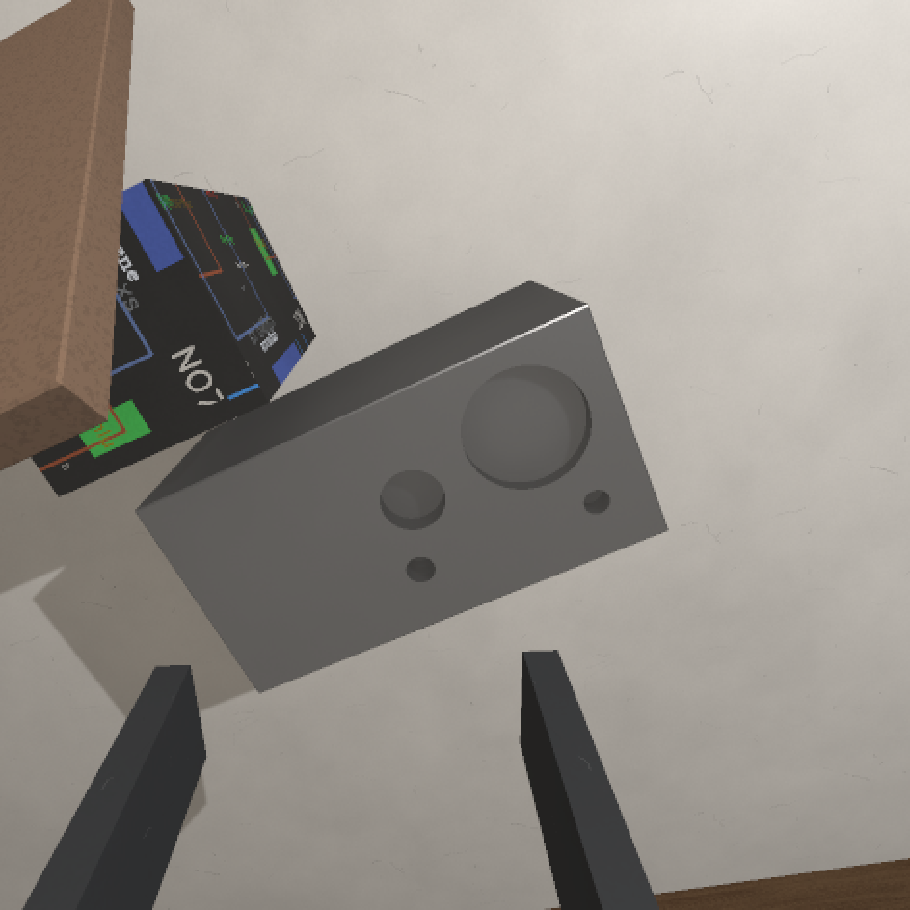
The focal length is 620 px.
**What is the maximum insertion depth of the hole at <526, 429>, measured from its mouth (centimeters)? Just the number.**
0.5

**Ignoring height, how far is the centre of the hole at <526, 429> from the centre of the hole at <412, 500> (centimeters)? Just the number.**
3.4

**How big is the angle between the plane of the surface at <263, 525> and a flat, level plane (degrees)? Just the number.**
0

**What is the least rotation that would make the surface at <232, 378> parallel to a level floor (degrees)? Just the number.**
0

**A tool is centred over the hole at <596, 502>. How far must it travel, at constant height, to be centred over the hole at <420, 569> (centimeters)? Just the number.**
5.0

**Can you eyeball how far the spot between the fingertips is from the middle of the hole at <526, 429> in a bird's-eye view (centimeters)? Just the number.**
5.6

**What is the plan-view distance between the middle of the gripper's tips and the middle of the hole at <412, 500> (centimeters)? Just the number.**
2.4

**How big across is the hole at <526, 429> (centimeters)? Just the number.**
3.3

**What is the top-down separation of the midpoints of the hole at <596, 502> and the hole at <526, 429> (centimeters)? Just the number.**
2.8

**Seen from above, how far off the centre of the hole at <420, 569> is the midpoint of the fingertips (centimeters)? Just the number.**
1.4

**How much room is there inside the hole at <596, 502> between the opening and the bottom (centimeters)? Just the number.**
0.7

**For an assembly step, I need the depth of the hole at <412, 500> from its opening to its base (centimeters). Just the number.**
0.7

